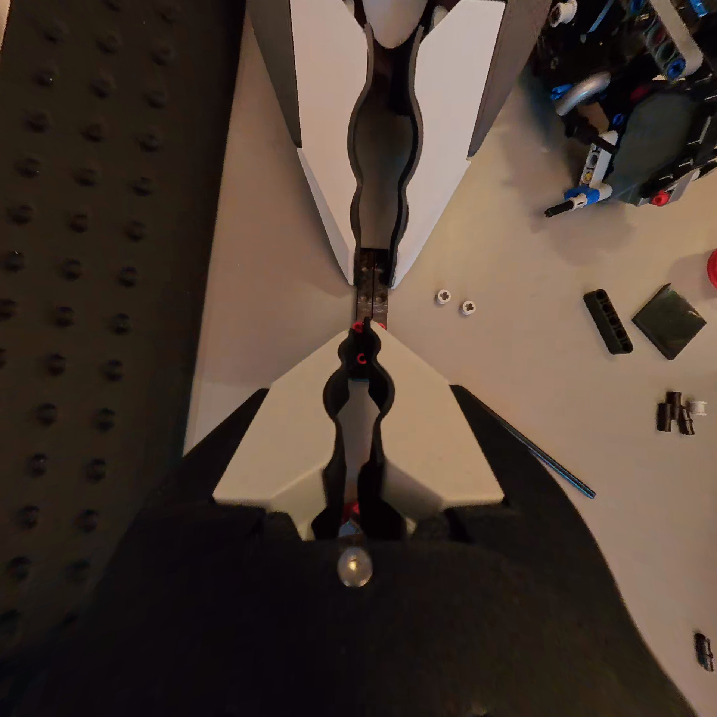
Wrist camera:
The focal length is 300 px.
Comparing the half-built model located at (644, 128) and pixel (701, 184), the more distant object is pixel (701, 184).
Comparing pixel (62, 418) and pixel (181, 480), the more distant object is pixel (62, 418).
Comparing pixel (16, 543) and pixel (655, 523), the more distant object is pixel (655, 523).
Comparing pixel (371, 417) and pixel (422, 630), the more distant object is pixel (371, 417).
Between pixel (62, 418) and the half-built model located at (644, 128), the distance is 11.8 in.
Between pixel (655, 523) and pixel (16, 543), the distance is 12.5 in.
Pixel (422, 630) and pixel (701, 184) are 11.4 in apart.
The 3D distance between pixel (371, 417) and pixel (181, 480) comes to 4.2 in.
